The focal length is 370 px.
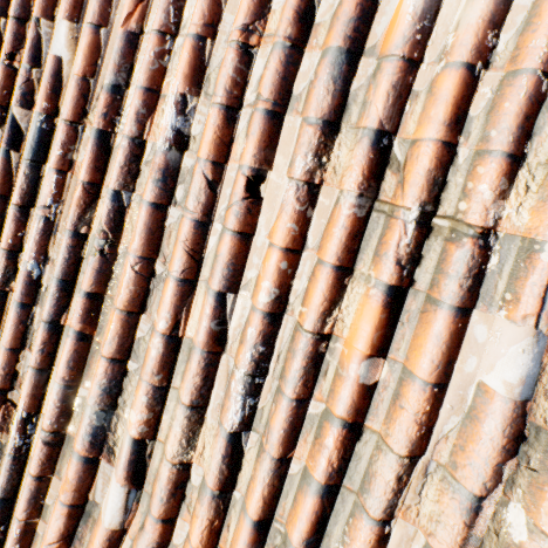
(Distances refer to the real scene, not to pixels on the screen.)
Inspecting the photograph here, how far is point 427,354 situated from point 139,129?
1308 millimetres

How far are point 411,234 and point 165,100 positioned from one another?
3.51 feet

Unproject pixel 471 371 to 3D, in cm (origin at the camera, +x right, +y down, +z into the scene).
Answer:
(54, 27, 108)

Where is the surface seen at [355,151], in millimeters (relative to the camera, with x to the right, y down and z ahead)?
(244, -377, 1151)

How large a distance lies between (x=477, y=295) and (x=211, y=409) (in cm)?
94

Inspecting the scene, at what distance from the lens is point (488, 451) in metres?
1.02

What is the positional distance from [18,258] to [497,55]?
204cm

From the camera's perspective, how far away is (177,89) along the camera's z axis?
4.47 feet

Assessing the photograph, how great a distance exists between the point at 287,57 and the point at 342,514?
147 cm

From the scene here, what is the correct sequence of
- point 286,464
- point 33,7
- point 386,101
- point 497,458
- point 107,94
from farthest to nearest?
1. point 33,7
2. point 107,94
3. point 286,464
4. point 386,101
5. point 497,458

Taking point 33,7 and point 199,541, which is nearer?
point 199,541

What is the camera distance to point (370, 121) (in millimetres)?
1119

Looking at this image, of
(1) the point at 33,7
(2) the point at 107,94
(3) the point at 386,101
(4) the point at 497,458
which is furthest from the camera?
(1) the point at 33,7

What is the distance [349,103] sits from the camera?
3.92ft

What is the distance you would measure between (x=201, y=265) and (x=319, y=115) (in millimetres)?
662

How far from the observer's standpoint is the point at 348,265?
1.18 meters

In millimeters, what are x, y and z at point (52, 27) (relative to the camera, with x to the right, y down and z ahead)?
(-1057, -1173, 1667)

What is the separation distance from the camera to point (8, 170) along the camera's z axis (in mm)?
1737

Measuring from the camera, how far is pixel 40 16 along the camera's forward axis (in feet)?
5.38

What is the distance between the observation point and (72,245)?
1583 millimetres

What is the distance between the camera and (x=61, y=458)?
1630 mm

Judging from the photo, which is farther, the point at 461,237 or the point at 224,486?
the point at 224,486

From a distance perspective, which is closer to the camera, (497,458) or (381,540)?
(497,458)
